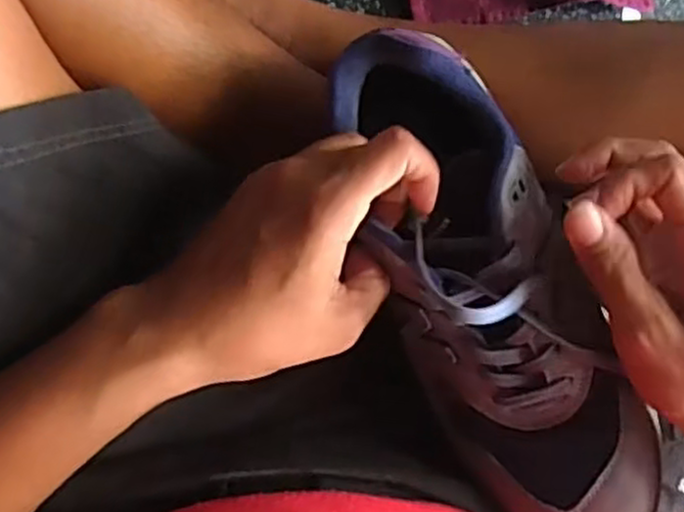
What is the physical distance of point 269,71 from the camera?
1.358ft

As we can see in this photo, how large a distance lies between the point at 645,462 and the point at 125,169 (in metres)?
0.284

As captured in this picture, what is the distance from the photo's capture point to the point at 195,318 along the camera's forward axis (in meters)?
0.314

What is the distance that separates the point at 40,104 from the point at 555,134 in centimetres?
26.9

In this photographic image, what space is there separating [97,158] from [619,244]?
0.235 m

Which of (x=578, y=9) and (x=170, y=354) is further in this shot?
(x=578, y=9)

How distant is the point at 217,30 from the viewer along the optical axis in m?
0.388

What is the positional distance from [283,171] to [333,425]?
14.7cm

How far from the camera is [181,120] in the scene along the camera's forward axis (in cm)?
39.7

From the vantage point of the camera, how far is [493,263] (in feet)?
1.117

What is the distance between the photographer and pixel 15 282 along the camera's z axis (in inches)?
12.99

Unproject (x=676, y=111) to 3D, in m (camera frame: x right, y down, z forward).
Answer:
(0.191, -0.083, 0.400)

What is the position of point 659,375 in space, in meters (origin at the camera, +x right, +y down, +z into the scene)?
(0.137, 0.051, 0.313)

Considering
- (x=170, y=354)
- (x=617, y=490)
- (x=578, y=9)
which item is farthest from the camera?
(x=578, y=9)

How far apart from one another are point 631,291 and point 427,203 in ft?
0.320

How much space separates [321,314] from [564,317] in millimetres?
119

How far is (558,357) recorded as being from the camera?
0.352 metres

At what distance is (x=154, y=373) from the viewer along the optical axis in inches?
12.33

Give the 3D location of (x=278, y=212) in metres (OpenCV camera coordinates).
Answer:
(-0.026, -0.019, 0.315)

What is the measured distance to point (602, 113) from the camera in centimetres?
41.3

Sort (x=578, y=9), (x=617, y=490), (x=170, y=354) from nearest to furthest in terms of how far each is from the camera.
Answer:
1. (x=170, y=354)
2. (x=617, y=490)
3. (x=578, y=9)

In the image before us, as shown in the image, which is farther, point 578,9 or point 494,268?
point 578,9
